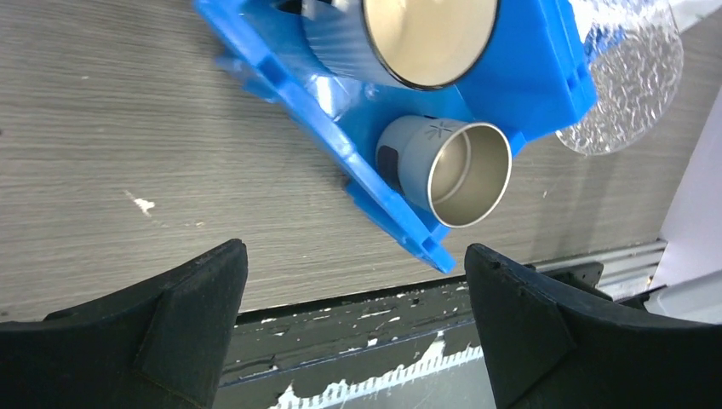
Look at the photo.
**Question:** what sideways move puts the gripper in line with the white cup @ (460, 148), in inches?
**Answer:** 3.1 right

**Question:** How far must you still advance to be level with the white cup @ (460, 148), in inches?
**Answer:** 5.3

